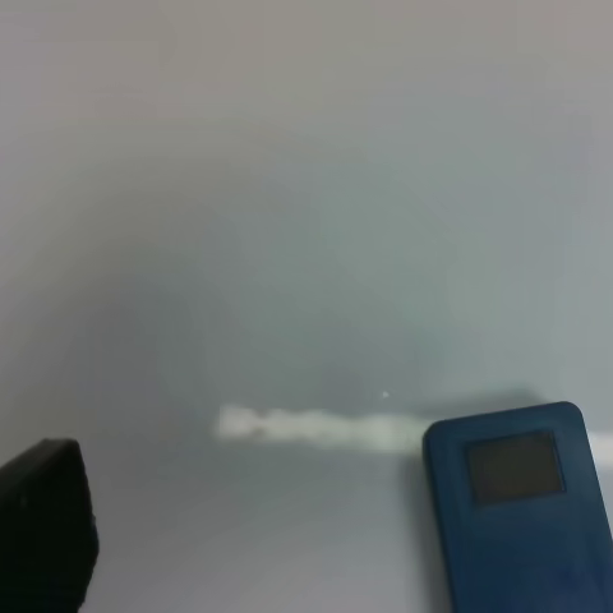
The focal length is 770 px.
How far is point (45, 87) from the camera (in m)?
0.29
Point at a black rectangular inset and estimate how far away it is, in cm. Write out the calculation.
Pixel: (515, 466)
Opposite edges: (471, 475), (557, 460)
Size in pixels = sqrt((557 - 471)^2 + (475 - 460)^2) = 87 px
Physical size: about 2.7 cm
Distance = focal length * physical size / size in pixels = 770 * 2.7 / 87 = 23.9 cm
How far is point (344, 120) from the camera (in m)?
0.29
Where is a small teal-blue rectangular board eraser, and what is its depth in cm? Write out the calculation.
Pixel: (526, 543)
Opposite edges: (440, 534), (603, 503)
Size in pixels = sqrt((603 - 440)^2 + (534 - 503)^2) = 166 px
Physical size: about 5.1 cm
Distance = focal length * physical size / size in pixels = 770 * 5.1 / 166 = 23.7 cm
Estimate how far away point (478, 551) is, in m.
0.23
